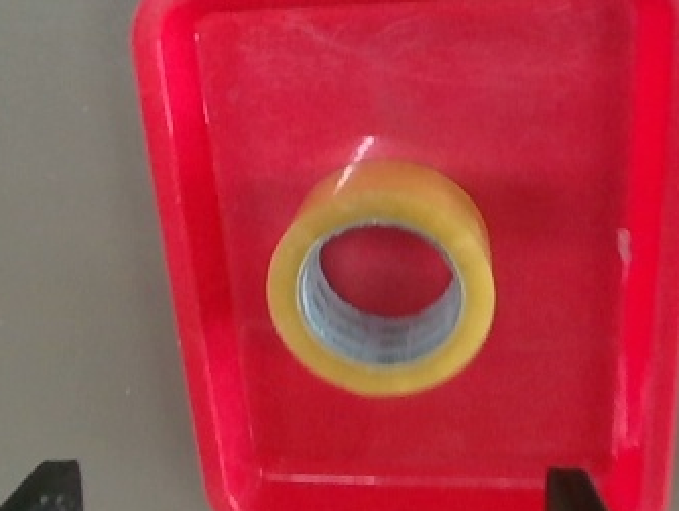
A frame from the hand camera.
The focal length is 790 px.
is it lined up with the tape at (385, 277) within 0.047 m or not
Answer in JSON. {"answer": true}
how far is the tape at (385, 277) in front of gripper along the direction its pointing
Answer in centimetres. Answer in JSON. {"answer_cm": 27.9}
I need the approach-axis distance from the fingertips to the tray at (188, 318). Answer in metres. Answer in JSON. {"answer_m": 0.268}
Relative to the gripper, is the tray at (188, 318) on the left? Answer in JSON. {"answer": true}
